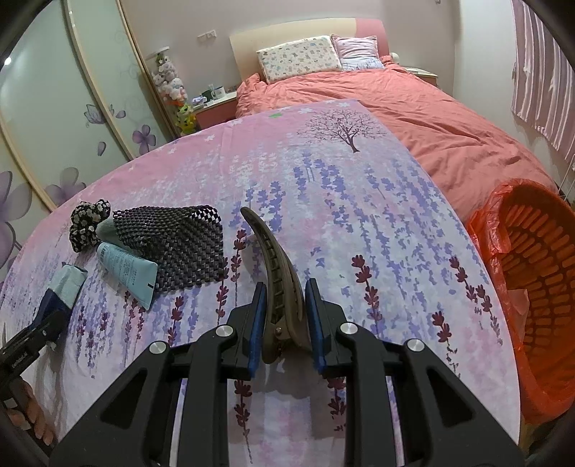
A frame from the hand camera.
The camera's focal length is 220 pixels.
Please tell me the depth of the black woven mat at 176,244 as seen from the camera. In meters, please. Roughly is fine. 0.16
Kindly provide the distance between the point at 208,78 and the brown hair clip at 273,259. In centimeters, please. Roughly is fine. 223
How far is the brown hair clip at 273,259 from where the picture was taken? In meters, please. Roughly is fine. 0.13
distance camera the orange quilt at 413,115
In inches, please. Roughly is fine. 31
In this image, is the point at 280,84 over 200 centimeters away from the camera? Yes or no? no
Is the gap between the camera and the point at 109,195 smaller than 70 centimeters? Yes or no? yes
